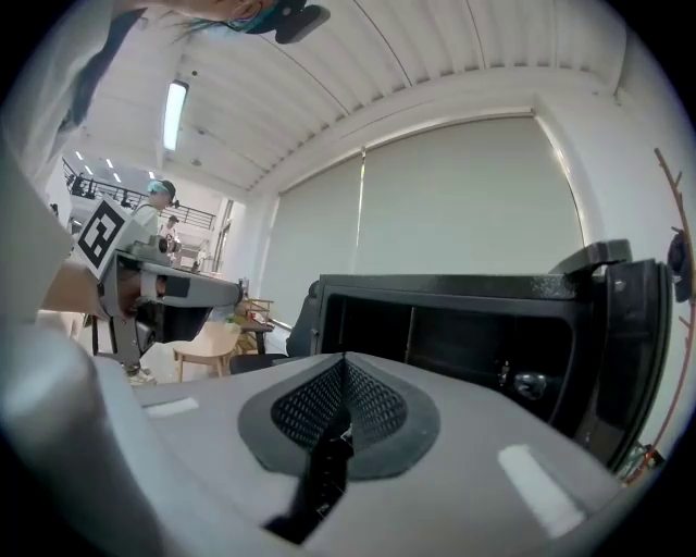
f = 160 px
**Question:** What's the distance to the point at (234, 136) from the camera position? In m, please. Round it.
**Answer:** 1.58 m

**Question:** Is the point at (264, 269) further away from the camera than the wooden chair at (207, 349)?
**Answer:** yes

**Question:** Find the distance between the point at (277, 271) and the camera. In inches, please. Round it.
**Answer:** 88 in

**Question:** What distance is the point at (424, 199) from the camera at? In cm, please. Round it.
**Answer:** 114 cm

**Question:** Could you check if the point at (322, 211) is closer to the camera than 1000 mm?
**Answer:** no

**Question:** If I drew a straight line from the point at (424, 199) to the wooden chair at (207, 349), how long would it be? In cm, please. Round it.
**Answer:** 196 cm

